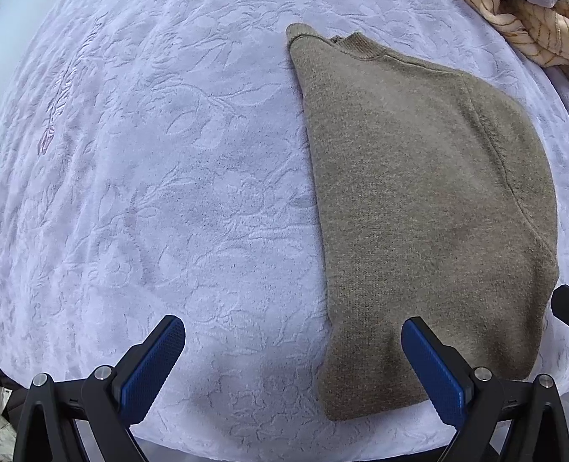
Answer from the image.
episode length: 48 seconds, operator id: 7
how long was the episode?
the episode was 48 seconds long.
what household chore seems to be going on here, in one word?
folding
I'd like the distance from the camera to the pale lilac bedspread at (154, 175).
Approximately 23.4cm
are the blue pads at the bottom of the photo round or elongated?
the blue pads are elongated.
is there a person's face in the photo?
no, there's no face in view.
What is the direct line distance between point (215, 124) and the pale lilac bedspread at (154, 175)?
Approximately 7.9cm
